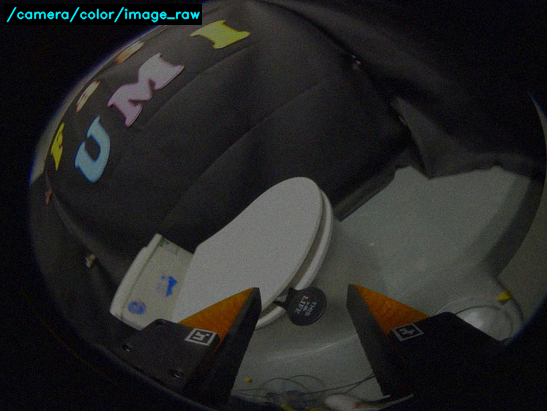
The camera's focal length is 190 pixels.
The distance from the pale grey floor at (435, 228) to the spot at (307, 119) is 23.9 in.
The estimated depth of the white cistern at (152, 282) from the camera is 13.0 in.
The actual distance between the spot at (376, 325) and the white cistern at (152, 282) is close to 17.6 in.
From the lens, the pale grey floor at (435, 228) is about 15.6 in away.
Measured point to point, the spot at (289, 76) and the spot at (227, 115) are 11.1 in apart.
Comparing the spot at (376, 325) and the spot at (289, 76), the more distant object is the spot at (289, 76).
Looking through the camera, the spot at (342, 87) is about 21.6 in away.
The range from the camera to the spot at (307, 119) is 24.2 in.
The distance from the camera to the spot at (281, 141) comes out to 25.4 in.
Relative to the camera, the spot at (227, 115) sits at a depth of 23.1 in.
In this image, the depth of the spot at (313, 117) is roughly 24.1 in.
